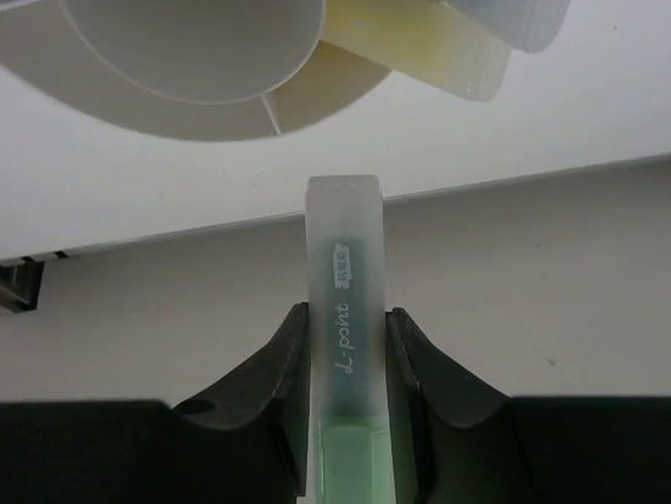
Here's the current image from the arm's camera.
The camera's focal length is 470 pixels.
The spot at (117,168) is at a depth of 32.7 cm.
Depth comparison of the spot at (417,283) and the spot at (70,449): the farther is the spot at (417,283).
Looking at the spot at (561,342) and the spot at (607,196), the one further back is the spot at (607,196).
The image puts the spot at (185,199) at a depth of 36.9 cm.
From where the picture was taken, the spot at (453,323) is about 43.0 cm away.
